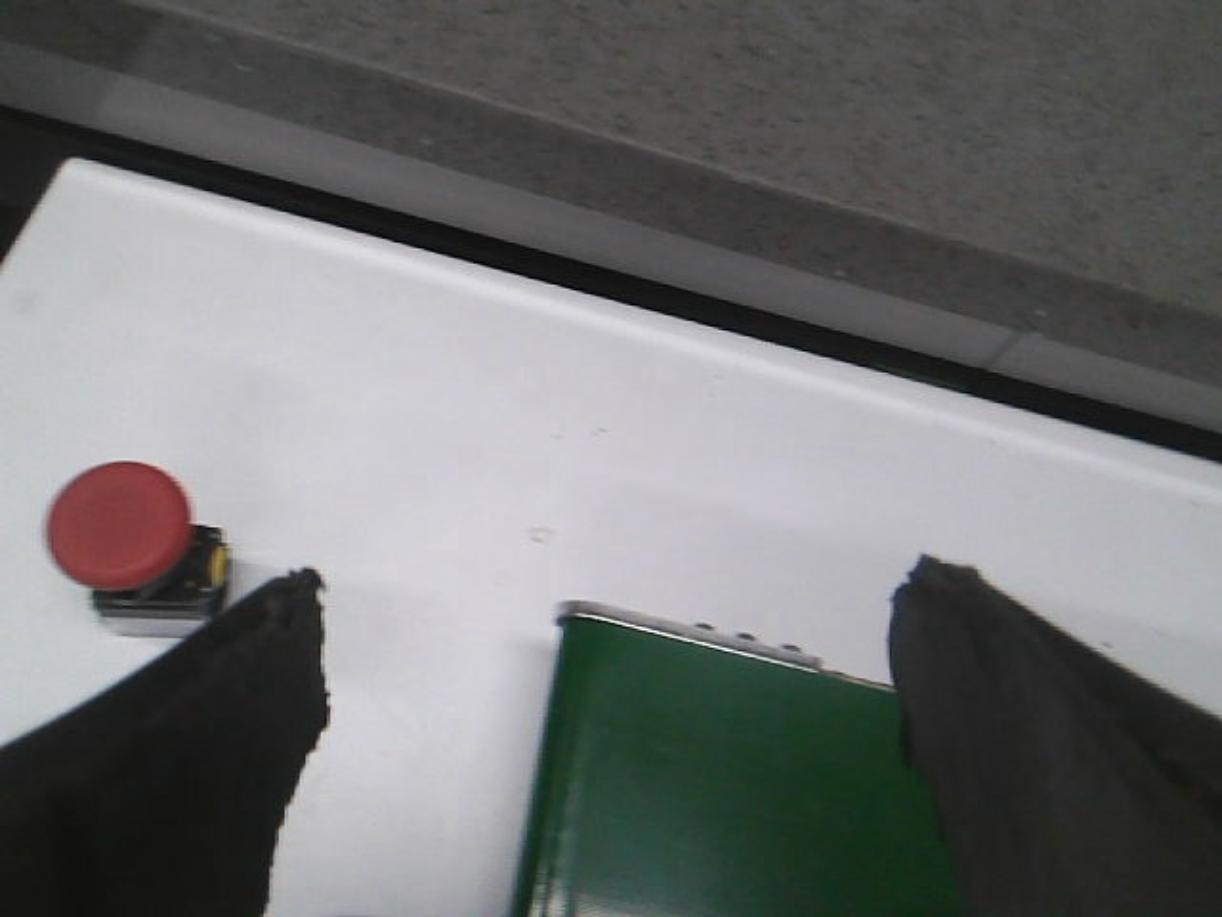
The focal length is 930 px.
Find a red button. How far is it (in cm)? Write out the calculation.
Pixel: (121, 520)
Edge pixels: (120, 463), (120, 589)
Apparent size = 589 - 463 = 126 px
Real size: about 3.7 cm
Distance = focal length * real size / apparent size = 930 * 3.7 / 126 = 27.3 cm
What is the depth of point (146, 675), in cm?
8.1
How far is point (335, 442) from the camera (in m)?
0.37
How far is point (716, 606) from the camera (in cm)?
36.0
